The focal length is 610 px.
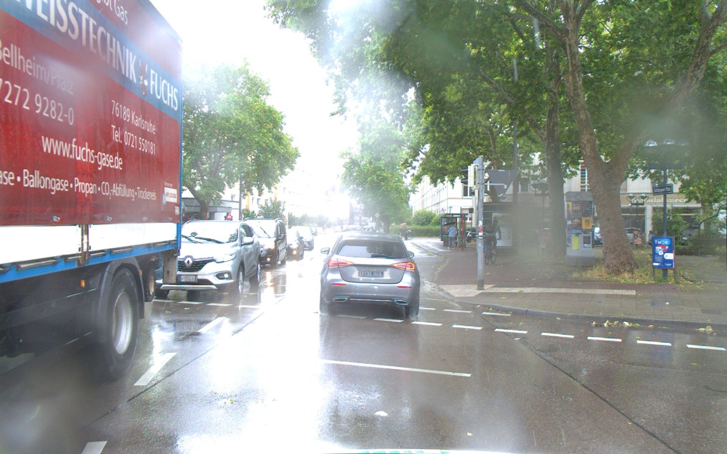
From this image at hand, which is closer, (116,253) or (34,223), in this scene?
(34,223)

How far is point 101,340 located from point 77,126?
183 cm

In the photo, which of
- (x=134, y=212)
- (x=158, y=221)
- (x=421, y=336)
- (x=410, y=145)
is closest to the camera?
(x=134, y=212)

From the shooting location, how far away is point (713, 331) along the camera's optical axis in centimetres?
1042

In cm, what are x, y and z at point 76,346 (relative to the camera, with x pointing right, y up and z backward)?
(-258, -103, -538)

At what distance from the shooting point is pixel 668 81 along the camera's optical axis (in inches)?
1159

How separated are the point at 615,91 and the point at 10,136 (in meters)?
28.6

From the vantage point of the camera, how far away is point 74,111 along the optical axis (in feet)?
15.5

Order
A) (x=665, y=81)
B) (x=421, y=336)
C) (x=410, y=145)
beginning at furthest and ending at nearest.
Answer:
(x=410, y=145), (x=665, y=81), (x=421, y=336)

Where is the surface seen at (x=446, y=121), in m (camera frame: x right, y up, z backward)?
(4.28, 5.38, -33.88)

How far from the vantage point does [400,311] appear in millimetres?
10108

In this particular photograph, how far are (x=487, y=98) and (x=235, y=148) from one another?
30.0 metres

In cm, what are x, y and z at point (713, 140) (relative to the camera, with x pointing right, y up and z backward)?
(1317, 304, -2338)

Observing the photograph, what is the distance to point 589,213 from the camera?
2303cm

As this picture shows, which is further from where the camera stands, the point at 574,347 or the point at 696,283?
the point at 696,283

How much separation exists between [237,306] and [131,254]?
641 cm

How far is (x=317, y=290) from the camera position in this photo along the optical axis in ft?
32.8

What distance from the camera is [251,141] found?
55165 millimetres

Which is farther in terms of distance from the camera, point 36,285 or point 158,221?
point 158,221

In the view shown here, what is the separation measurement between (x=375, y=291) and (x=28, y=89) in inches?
266

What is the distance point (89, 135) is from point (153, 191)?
181 centimetres

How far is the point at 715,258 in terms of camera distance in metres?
26.4

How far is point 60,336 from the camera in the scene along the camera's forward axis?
5.38 m
